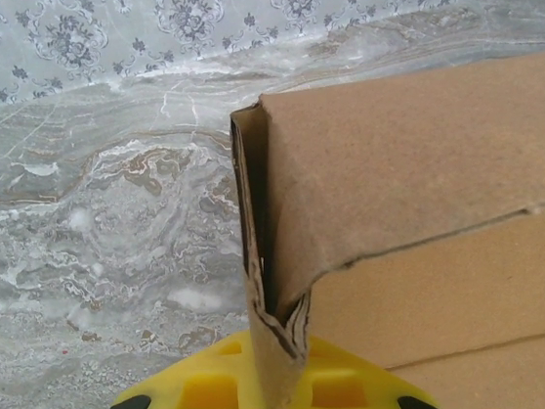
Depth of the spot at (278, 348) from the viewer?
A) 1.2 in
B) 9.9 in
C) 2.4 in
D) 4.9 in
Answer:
C)
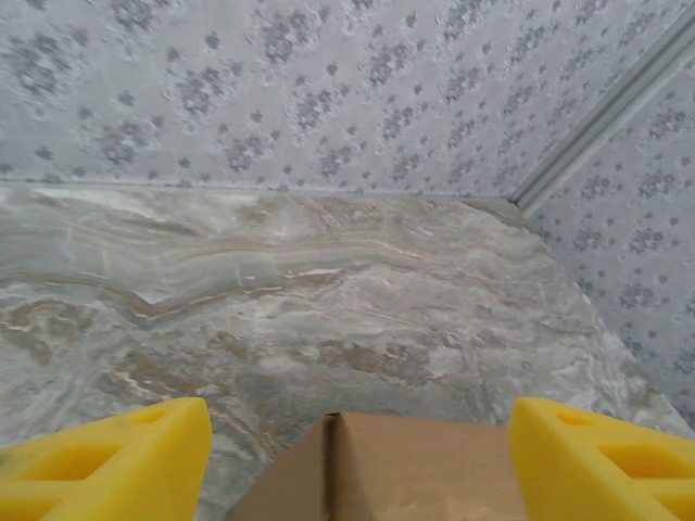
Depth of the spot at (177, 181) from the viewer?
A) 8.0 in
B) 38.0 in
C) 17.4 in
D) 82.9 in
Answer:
C)
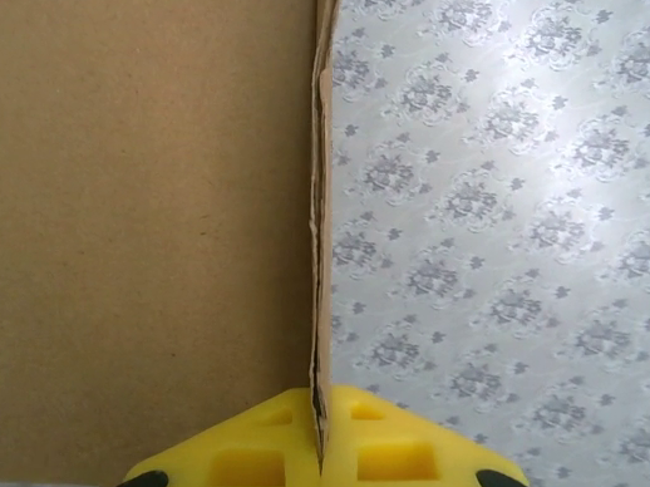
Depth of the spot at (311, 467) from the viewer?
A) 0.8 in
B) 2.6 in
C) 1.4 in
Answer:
B)
